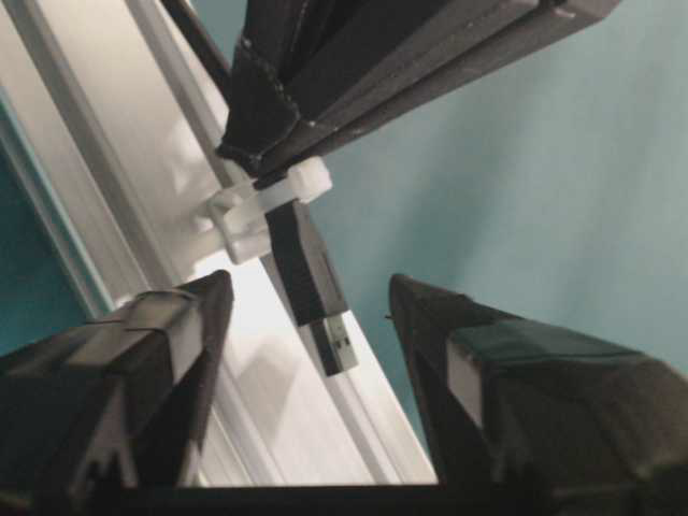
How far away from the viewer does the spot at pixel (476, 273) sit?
9.7 inches

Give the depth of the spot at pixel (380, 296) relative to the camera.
8.9 inches

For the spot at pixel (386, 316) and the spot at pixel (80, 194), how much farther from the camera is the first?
2.2 inches

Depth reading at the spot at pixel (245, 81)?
5.3 inches

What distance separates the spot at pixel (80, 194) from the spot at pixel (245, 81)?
2.1 inches

